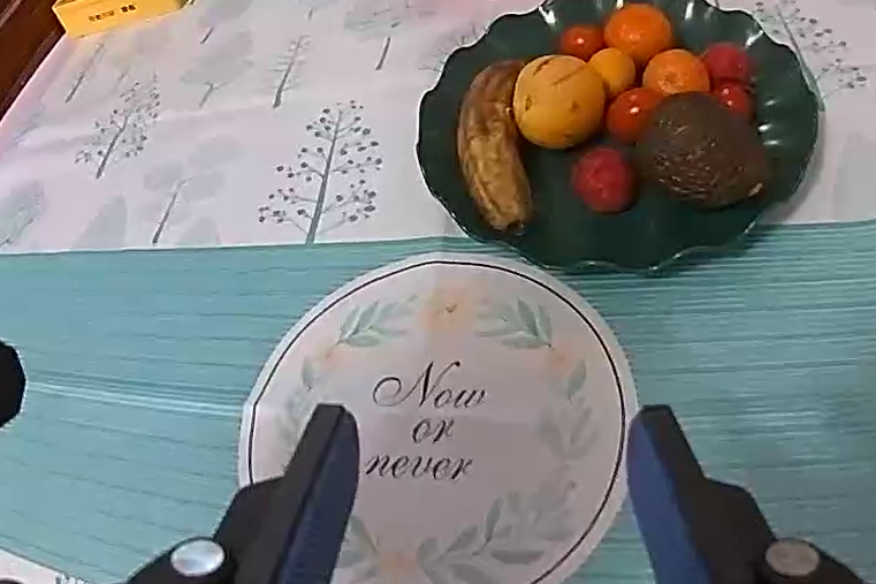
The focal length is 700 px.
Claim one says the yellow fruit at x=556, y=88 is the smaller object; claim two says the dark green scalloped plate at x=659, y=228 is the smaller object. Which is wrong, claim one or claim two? claim two
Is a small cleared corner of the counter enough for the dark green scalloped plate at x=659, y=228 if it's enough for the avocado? no
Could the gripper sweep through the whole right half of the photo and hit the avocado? yes
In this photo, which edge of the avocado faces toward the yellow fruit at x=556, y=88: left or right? left
